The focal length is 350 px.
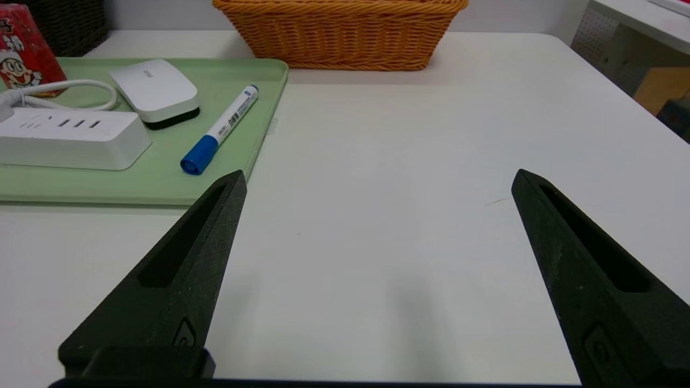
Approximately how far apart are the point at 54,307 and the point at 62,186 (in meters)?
0.119

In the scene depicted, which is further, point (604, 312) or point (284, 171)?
point (284, 171)

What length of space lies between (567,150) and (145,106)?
0.389 meters

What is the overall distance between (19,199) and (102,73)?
8.96 inches

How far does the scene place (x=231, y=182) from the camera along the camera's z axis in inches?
4.28

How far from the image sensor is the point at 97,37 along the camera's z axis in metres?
0.531

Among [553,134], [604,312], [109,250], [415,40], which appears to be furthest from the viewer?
[415,40]

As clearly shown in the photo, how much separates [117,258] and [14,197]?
0.374 feet

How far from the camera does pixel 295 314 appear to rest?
19.9cm

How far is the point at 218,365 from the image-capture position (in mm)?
179

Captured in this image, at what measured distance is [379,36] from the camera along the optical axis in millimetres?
405

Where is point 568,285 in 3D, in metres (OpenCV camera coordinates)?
(0.054, 0.022, 0.084)

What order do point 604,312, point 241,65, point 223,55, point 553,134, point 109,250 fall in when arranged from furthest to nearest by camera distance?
point 223,55, point 241,65, point 553,134, point 109,250, point 604,312

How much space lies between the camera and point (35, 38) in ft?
1.209

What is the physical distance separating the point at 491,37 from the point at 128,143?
50.3cm

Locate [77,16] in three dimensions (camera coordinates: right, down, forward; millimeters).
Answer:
(-374, -249, 480)

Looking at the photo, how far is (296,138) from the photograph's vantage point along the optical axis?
325mm

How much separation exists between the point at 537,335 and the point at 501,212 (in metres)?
0.094

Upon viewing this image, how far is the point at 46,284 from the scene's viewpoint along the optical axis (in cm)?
21.3

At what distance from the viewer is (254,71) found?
42.8 centimetres

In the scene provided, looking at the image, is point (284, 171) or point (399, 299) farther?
point (284, 171)

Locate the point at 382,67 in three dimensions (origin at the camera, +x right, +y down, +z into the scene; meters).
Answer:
(0.044, -0.163, 0.441)

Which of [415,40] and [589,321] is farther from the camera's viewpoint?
[415,40]
